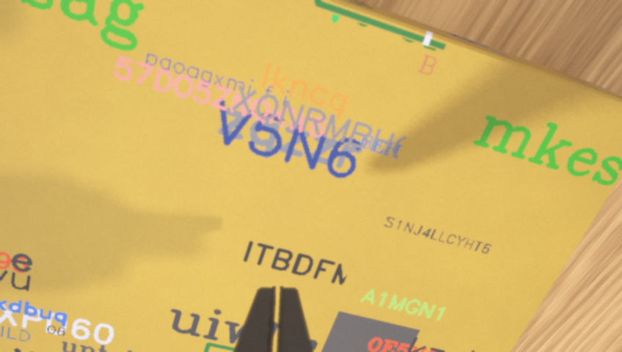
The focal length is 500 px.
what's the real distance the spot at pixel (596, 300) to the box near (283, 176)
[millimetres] 160 mm.
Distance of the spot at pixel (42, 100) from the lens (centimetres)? 12.9 cm.
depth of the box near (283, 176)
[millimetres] 141 mm.
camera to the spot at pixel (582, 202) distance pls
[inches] 5.9 in.
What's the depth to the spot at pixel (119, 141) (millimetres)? 135 mm.
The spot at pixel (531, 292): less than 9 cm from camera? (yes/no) No.
